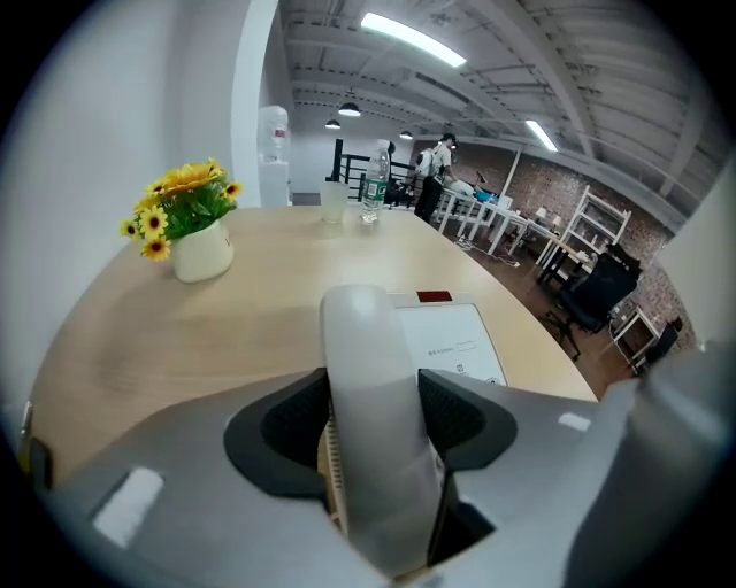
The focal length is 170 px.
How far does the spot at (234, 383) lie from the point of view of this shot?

Looks like 0.129 m.

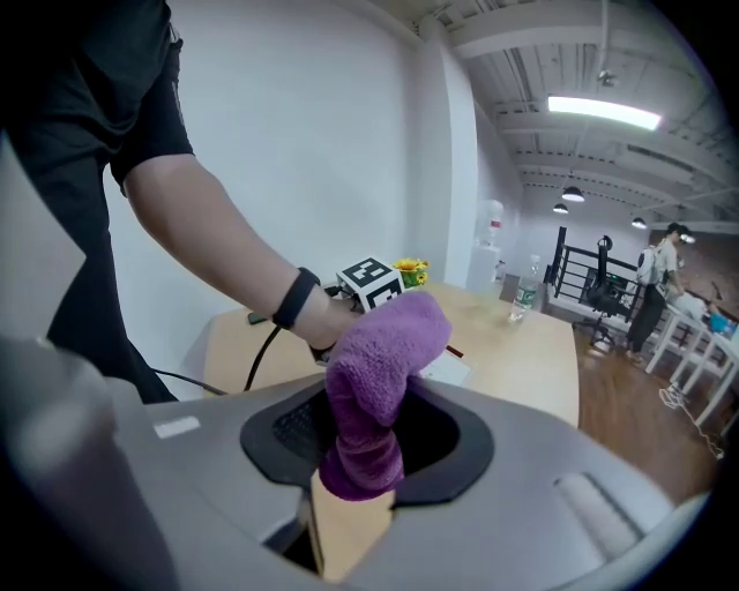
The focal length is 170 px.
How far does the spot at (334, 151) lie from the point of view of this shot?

Looks like 0.706 m.

